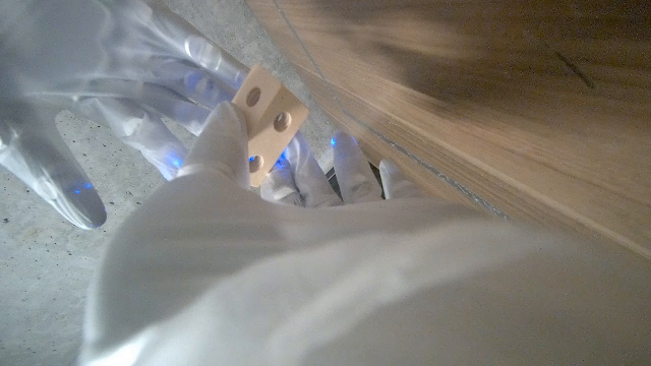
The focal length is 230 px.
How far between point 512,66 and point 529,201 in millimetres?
123

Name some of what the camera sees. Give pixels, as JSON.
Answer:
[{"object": "wooden block", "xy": [267, 121]}]

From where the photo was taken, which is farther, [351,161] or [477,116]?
[477,116]

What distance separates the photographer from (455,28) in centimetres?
12.8

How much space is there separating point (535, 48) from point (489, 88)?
0.120ft

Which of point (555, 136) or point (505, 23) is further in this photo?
point (555, 136)

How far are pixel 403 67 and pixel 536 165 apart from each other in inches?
4.63

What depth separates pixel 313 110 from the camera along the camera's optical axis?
2.344 ft

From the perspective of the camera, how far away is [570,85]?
10.2 centimetres

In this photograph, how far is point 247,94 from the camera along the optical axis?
0.128m

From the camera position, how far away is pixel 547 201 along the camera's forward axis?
169 mm

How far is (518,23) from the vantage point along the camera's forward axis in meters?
0.101

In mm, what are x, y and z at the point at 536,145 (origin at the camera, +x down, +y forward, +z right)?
(-24, 141, 134)

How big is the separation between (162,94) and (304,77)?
17.28 inches

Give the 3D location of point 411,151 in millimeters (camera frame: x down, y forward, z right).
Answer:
(-49, 331, 132)

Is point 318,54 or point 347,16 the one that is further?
point 318,54

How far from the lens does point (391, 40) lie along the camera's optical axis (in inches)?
7.17

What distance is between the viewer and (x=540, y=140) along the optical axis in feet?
0.445
